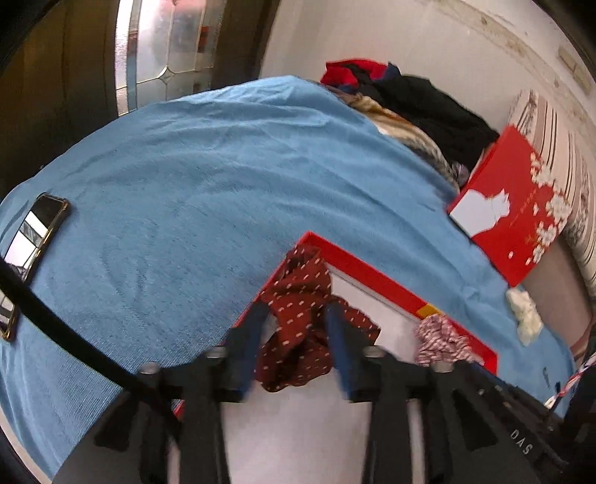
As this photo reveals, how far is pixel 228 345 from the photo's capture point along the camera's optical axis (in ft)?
0.264

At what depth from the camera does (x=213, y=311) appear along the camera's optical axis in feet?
0.494

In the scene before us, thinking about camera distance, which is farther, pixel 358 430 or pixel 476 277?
pixel 476 277

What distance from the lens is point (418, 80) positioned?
435mm

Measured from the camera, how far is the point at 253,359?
78 mm

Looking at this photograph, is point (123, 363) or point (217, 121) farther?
point (217, 121)

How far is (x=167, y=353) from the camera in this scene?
123 millimetres

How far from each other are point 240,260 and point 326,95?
1.313 feet

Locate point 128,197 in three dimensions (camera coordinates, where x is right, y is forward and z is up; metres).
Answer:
(-0.165, 0.177, 0.051)

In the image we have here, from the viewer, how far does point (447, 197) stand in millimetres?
376

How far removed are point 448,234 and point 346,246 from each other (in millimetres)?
216

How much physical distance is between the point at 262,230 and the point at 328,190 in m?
0.110

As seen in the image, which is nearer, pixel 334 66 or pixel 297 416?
pixel 297 416

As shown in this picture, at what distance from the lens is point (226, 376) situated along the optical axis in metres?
0.067

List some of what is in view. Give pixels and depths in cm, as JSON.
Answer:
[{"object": "dotted red scrunchie", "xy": [298, 327], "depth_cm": 11.3}]

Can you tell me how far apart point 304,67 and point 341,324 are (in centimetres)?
96.6

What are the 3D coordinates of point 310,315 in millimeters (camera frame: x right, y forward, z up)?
(8, 121, -36)

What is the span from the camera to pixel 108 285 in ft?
0.429
